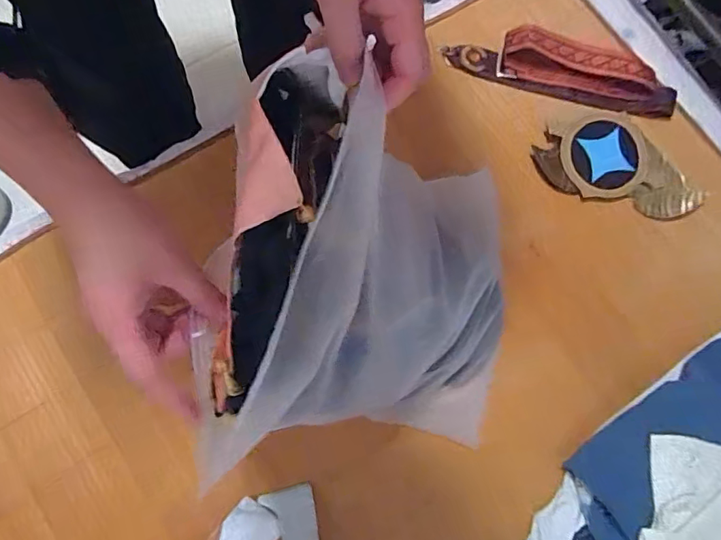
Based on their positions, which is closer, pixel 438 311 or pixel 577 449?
pixel 438 311

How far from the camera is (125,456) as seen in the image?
1.809 feet

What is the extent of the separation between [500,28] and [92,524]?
0.853 meters

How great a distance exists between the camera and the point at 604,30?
74.3 centimetres

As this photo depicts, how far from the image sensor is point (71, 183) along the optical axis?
28.0cm

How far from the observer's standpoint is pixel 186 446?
1.836 feet

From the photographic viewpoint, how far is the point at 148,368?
0.295m

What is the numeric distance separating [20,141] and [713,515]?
68.0cm

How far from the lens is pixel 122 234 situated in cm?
28.7

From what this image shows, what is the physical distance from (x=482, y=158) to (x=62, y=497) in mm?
625

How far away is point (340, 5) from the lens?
30.2 cm

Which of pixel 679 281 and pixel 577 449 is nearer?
pixel 577 449

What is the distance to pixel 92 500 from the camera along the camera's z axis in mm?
547

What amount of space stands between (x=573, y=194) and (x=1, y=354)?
28.65 inches

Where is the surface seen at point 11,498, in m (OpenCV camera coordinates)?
(-0.383, 0.252, 0.543)

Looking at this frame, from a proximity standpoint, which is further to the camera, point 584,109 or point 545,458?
point 584,109

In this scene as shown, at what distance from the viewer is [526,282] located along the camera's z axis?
633 mm

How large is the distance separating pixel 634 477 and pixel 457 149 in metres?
0.414

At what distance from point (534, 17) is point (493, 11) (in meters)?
0.060

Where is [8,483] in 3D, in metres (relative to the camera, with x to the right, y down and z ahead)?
(-0.389, 0.236, 0.546)

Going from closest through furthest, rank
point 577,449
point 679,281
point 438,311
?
point 438,311, point 577,449, point 679,281

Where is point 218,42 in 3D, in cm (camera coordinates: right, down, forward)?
(-31.2, -50.0, 110.6)

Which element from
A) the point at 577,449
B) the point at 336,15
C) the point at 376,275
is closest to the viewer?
the point at 336,15
